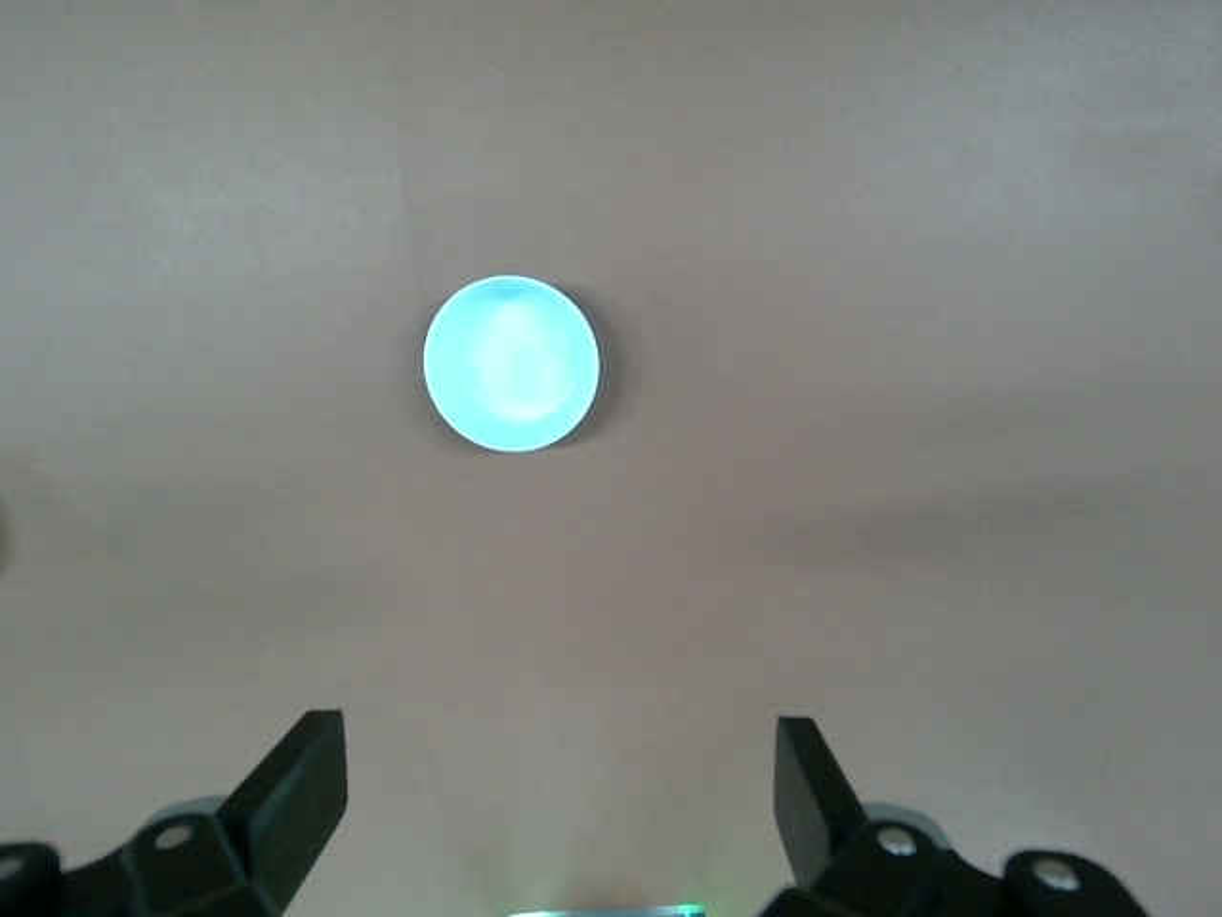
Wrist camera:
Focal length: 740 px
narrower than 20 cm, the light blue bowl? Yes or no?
yes

